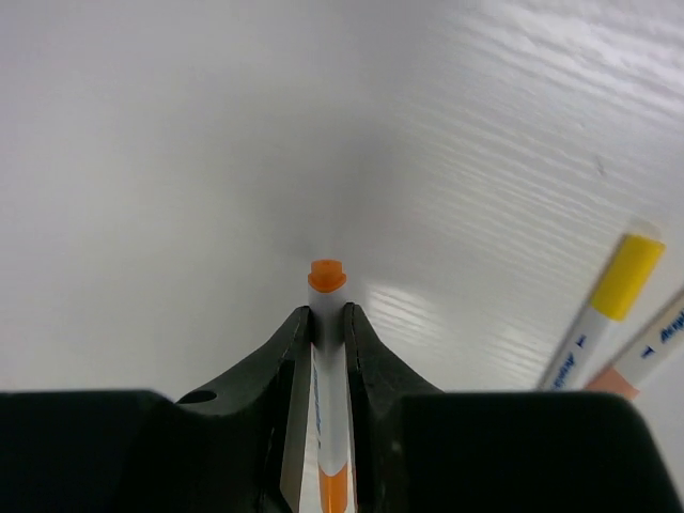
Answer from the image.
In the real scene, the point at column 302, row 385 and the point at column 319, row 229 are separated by 0.080 m, point to point.
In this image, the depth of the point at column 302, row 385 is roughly 0.110 m.
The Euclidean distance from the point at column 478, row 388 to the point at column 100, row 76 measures 0.207 m.
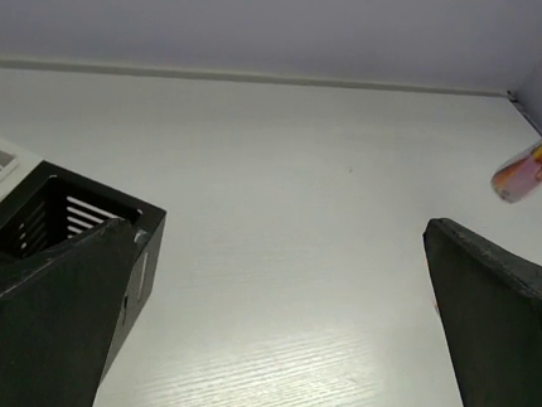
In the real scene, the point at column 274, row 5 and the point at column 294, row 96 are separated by 0.140 m, point to point.
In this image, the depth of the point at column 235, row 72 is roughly 0.797 m.
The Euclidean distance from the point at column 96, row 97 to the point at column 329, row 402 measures 0.466 m.
